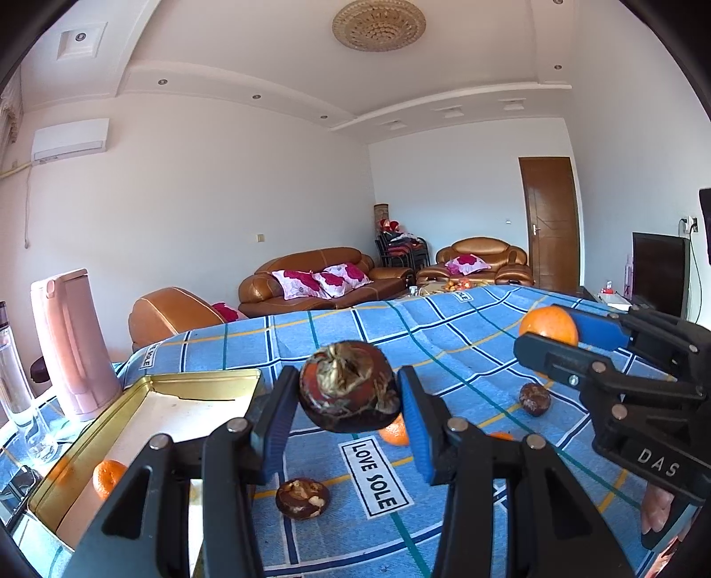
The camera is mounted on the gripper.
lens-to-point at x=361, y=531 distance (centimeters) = 14
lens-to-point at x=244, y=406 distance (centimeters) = 31
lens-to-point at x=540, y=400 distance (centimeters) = 22
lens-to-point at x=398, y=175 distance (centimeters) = 424
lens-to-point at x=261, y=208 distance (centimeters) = 284
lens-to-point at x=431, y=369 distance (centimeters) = 36
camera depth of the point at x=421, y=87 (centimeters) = 256
